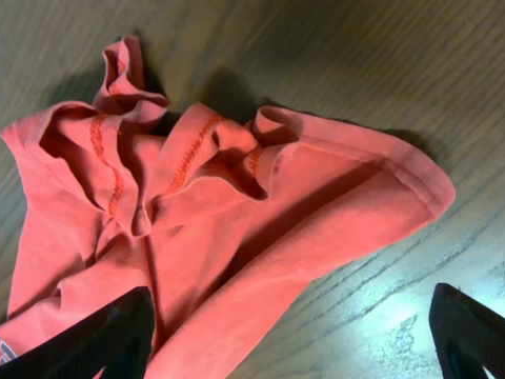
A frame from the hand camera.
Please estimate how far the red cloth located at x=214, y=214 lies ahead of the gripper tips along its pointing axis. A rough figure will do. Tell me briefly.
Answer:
About 118 mm along the axis.
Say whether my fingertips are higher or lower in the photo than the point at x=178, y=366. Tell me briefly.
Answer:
The fingertips are higher in the photo.
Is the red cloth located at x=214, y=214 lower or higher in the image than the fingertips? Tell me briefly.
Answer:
The red cloth located at x=214, y=214 is higher in the image.
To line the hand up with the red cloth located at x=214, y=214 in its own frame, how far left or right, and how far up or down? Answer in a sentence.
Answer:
Move the gripper 48 mm left and 34 mm down.
